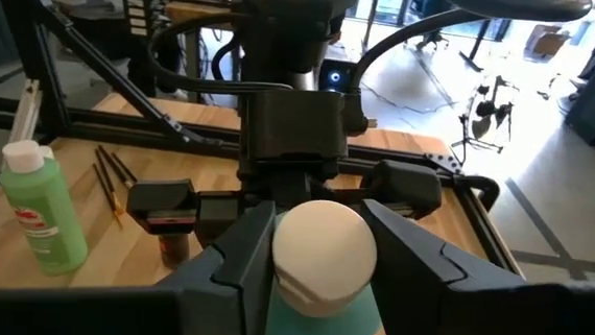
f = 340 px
**Question:** depth of pixel (521, 44)
(a) 4.1 metres
(b) 2.9 metres
**Answer:** (a) 4.1 metres

**Question:** Give me the range from the camera to pixel (509, 135).
(a) 4.2 metres
(b) 2.5 metres
**Answer:** (b) 2.5 metres

**Question:** What depth does the camera see pixel (13, 173) at?
(a) 0.2 metres
(b) 0.3 metres
**Answer:** (b) 0.3 metres

**Question:** What's the camera depth reading for pixel (308, 67)?
(a) 0.6 metres
(b) 0.4 metres
(c) 0.3 metres
(d) 0.2 metres
**Answer:** (d) 0.2 metres

**Question:** Checking: how far is pixel (566, 133) from my camera right now?
(a) 4.2 metres
(b) 2.9 metres
**Answer:** (b) 2.9 metres

**Question:** Which one is farther, camera-wise: pixel (290, 109) or pixel (483, 61)?
(a) pixel (483, 61)
(b) pixel (290, 109)
**Answer:** (a) pixel (483, 61)

**Question:** Based on this photo, what's the distance between pixel (308, 67) and pixel (13, 173)?
(a) 0.2 metres
(b) 0.3 metres
**Answer:** (b) 0.3 metres

